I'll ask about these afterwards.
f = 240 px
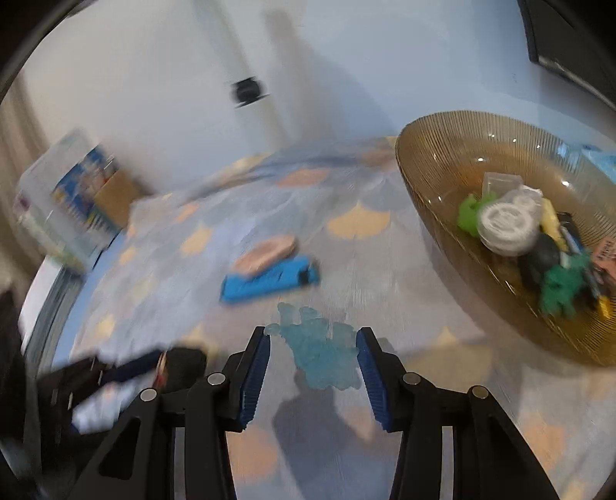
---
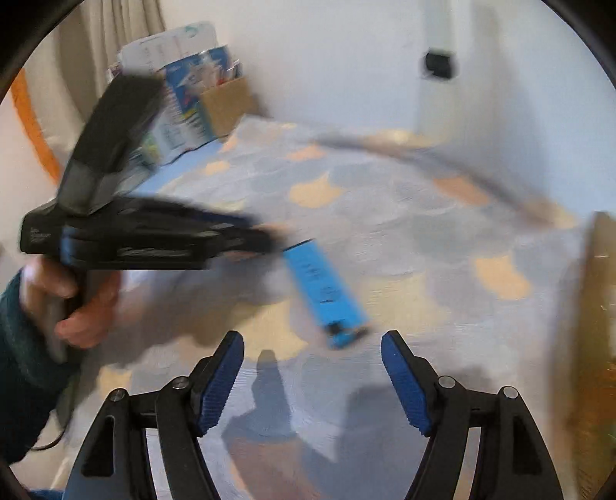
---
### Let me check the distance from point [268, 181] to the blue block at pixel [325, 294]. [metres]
0.175 m.

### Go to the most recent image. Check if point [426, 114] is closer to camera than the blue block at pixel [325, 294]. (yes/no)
No.

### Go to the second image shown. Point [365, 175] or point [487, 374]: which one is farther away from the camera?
Point [365, 175].

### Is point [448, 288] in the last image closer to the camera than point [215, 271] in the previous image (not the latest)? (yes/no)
Yes.

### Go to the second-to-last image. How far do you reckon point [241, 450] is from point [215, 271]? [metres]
0.166 m.

